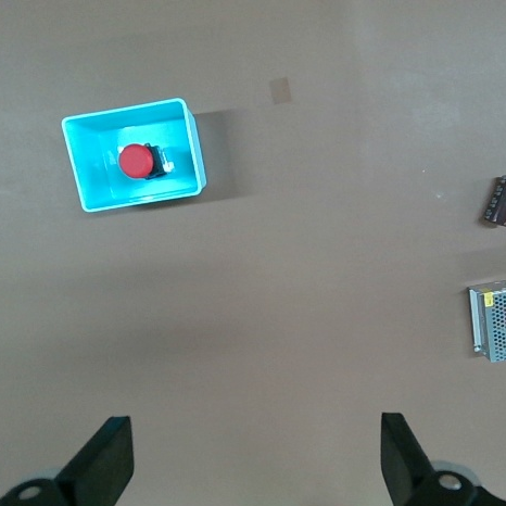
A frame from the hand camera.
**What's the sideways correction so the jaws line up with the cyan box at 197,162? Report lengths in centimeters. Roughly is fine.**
left: 9 centimeters

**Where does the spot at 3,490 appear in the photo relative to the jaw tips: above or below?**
below

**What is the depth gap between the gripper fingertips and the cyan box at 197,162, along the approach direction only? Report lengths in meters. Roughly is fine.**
0.34 meters

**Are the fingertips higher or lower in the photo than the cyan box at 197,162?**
lower

